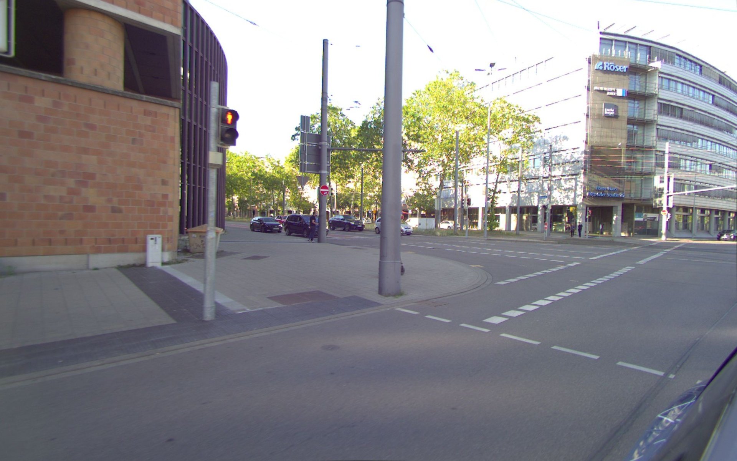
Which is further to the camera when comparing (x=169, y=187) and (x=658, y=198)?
(x=658, y=198)

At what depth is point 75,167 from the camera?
9.46 meters

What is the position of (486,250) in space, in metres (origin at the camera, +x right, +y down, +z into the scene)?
(6.18, 1.17, 19.24)

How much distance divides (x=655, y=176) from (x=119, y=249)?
195 ft

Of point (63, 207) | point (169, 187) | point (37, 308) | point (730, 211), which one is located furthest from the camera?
point (730, 211)

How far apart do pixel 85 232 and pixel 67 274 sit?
1355 millimetres

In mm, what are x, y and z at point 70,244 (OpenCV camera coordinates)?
(-7246, 442, 9434)

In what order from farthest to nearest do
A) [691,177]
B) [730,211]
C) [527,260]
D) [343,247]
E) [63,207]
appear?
[730,211]
[691,177]
[343,247]
[527,260]
[63,207]

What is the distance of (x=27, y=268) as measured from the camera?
8.90 m

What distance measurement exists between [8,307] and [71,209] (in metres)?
4.13

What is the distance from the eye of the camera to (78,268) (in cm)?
955

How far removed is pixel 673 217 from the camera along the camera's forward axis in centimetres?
5183

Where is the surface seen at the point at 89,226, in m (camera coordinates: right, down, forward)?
(-6.96, 0.00, 9.67)

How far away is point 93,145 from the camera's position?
9.69 meters

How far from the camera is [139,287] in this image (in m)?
7.64

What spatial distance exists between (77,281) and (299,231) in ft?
70.0

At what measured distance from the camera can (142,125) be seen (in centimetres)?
1043

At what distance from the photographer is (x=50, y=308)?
6.02m

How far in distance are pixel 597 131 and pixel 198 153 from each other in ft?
151

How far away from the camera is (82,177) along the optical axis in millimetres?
9549

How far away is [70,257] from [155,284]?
3235 millimetres

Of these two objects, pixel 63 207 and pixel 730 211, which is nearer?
pixel 63 207

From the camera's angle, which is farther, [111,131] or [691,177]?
[691,177]
